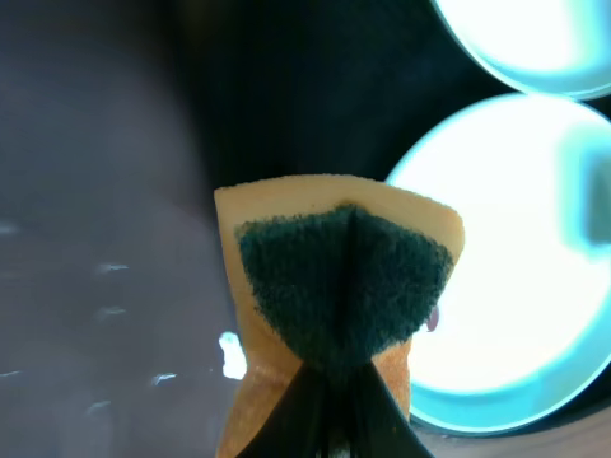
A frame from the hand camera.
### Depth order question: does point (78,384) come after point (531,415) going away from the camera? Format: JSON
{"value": false}

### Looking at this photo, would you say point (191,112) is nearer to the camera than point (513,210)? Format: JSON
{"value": true}

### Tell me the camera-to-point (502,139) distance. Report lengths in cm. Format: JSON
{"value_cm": 20.8}

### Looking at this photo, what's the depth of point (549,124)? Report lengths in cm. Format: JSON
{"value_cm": 20.7}

